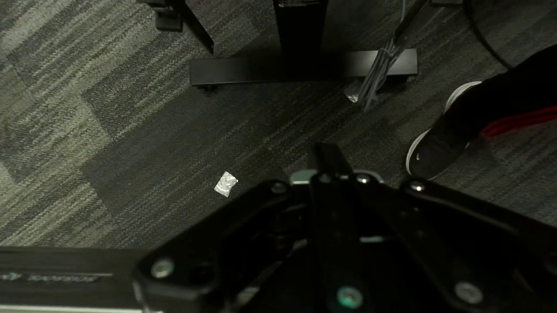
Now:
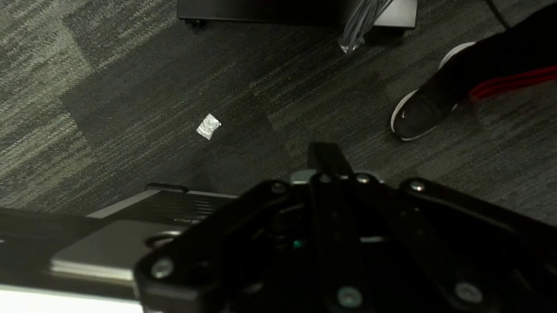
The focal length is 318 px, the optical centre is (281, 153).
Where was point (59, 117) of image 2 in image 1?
[80, 187]
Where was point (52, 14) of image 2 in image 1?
[71, 91]
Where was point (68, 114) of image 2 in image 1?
[88, 183]
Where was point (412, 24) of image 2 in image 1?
[415, 71]
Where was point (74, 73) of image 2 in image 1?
[93, 143]
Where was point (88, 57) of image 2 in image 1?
[106, 127]
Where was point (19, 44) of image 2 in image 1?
[41, 121]
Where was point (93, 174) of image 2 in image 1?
[114, 241]
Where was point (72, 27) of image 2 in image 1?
[90, 101]
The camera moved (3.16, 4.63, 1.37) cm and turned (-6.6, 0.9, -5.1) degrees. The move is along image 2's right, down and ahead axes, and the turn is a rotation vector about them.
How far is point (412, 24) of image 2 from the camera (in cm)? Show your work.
Same point in image 1: (415, 71)
Lens distortion: small
With the camera's turn undone = (415, 71) rotated by (6.6, -0.9, 5.1) degrees = (422, 44)
Disparity in y = 44 - 24 = 20 px
Pixels from centre = 44 - 153 = -109 px
Depth = (focal length × move down - pixels from centre × move ahead) / disparity = (318 × 4.63 - (-109) × 1.37) / 20 = (1472.34 - (-149.33)) / 20 = 1621.67 / 20 = 81.1 cm
